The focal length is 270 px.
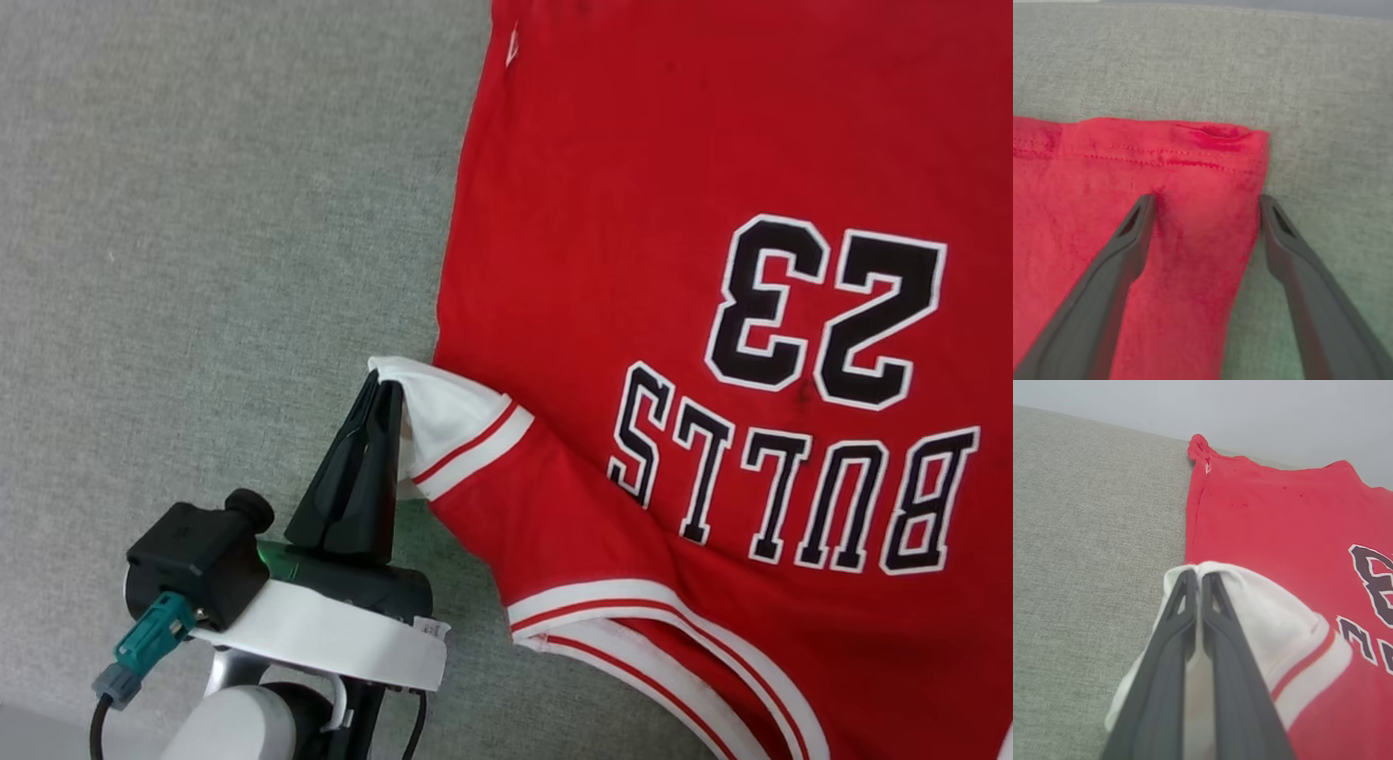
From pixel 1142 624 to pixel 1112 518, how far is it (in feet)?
0.30

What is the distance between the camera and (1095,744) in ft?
0.38

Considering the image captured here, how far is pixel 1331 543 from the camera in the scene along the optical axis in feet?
0.79

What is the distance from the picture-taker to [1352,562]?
229 mm

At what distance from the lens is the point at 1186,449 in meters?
0.32

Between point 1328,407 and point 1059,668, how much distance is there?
22.52 inches

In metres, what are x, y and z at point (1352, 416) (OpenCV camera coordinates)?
(0.281, -0.289, 0.484)

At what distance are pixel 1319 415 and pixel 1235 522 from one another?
40.4cm

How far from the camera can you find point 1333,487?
316 millimetres

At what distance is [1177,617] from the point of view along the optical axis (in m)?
0.08

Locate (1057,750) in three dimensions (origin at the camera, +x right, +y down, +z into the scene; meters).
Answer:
(-0.060, 0.075, 0.113)

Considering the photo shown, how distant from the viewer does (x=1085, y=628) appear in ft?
0.48

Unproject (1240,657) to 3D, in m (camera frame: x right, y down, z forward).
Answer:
(0.009, 0.021, 0.068)

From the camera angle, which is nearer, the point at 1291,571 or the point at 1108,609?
the point at 1108,609

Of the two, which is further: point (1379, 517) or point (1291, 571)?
point (1379, 517)

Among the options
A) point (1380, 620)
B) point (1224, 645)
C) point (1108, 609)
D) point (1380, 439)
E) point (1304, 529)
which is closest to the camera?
point (1224, 645)

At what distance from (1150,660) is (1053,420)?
1.151 feet

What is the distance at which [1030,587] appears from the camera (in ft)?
0.51

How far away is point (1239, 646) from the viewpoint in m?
0.07

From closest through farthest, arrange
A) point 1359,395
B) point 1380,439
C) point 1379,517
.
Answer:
point 1379,517, point 1359,395, point 1380,439

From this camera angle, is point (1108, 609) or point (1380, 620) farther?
point (1380, 620)

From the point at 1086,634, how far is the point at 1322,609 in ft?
0.49

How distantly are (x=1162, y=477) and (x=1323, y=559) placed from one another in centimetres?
16.7
